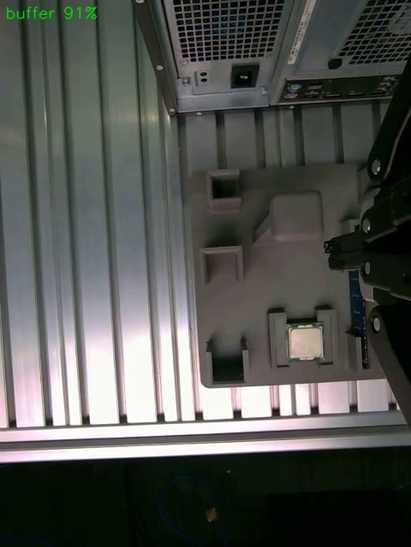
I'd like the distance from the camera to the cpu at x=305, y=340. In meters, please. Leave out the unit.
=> 0.327
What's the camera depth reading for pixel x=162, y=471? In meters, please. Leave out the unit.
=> 1.218
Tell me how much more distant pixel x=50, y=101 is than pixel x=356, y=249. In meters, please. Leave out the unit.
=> 0.222
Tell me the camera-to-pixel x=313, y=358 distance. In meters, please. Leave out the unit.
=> 0.328
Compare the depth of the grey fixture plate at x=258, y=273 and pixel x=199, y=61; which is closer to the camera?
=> pixel x=199, y=61
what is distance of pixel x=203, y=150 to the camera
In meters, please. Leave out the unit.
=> 0.348
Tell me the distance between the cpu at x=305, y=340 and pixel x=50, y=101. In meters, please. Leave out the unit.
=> 0.359
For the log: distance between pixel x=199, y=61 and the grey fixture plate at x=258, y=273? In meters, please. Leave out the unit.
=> 0.196
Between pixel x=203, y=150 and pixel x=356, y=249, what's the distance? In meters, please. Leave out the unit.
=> 0.255
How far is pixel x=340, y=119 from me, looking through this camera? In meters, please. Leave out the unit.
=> 0.342
